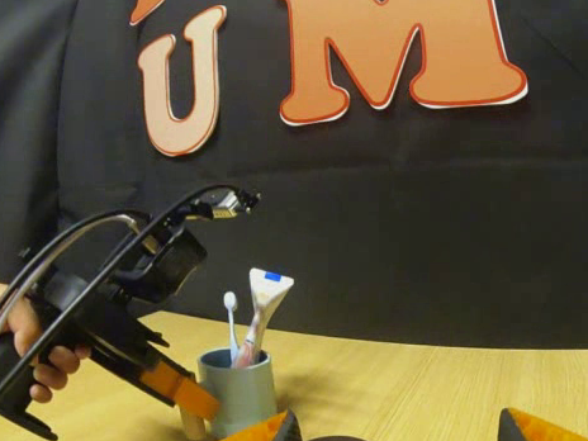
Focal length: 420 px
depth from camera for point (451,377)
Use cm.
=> Roughly 44.3 centimetres.
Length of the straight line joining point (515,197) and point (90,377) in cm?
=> Roughly 67.9 centimetres.
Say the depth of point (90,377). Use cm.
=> Roughly 54.0 centimetres.
